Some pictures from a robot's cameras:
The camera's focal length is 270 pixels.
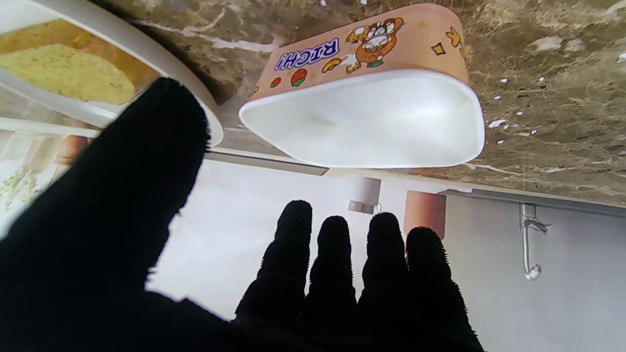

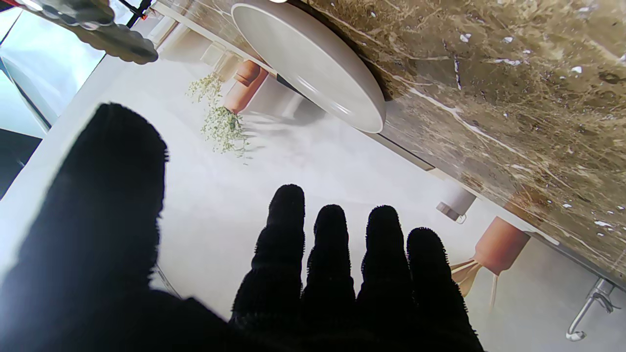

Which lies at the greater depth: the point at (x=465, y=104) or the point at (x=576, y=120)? The point at (x=465, y=104)
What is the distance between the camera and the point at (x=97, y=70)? Approx. 97.8cm
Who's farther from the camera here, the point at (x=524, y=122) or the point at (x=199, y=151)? The point at (x=199, y=151)
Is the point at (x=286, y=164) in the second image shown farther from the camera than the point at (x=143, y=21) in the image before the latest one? Yep
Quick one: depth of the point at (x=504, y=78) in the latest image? Approx. 19.0cm
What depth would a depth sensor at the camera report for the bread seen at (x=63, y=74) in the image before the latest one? Approx. 25.2cm
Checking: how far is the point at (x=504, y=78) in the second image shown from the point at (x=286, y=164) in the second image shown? Approx. 57.1cm
